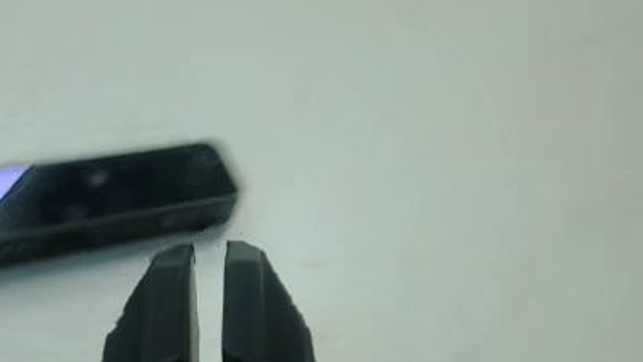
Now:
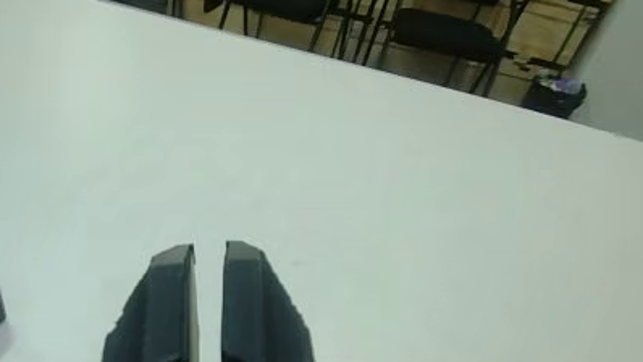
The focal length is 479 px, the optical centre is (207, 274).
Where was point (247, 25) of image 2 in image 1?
out of view
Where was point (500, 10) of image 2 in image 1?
out of view
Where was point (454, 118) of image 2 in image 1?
out of view
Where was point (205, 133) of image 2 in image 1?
out of view
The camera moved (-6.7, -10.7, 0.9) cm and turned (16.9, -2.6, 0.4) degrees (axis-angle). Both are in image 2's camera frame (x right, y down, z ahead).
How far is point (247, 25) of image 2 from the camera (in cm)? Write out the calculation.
Same point in image 1: out of view, so can't triangulate
Estimated depth ≈ 244.5 cm
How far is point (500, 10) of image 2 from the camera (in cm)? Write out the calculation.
Same point in image 1: out of view, so can't triangulate
Estimated depth ≈ 211.9 cm
